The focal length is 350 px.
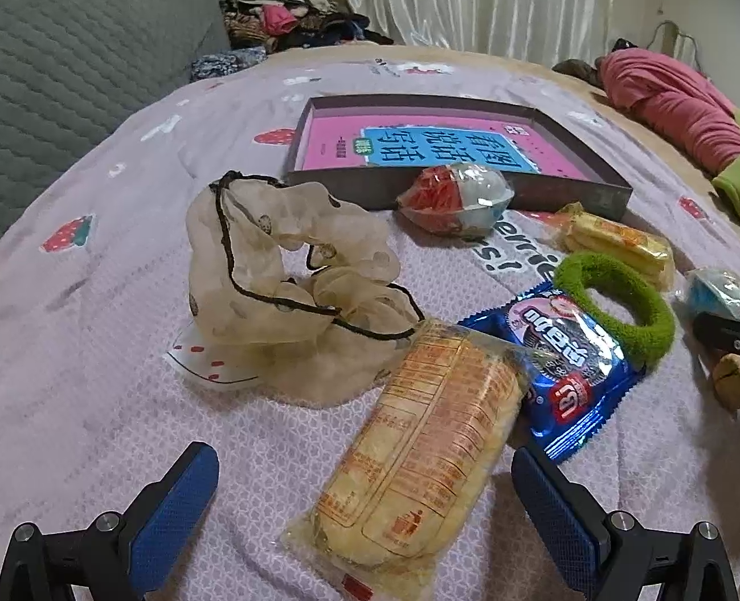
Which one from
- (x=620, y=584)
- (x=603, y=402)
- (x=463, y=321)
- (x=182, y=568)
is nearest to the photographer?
(x=620, y=584)

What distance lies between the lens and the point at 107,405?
131 millimetres

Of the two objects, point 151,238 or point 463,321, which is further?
point 151,238

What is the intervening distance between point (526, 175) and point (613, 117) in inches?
27.54

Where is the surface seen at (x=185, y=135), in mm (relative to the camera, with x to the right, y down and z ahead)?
(-252, -237, 403)

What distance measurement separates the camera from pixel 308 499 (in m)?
0.108

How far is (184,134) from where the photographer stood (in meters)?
0.405

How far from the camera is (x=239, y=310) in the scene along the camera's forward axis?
0.118 meters

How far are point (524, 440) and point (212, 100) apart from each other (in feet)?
2.235

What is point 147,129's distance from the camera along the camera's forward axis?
17.76 inches

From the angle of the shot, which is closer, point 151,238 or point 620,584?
point 620,584

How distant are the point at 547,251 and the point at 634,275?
0.065m

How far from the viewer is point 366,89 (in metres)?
0.488

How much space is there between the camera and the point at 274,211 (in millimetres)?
146

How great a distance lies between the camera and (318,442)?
4.90 inches

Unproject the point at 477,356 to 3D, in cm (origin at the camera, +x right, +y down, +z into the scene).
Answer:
(3.6, 1.9, 11.4)

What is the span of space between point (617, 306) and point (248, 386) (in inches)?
8.18

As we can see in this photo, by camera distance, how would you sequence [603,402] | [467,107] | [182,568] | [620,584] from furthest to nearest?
[467,107] → [603,402] → [182,568] → [620,584]

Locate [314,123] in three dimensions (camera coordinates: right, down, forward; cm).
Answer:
(-6.6, -21.9, 39.0)

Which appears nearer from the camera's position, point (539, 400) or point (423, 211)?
point (539, 400)

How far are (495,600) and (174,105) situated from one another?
0.792m

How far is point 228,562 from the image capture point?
0.089m

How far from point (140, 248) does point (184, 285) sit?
0.072 m
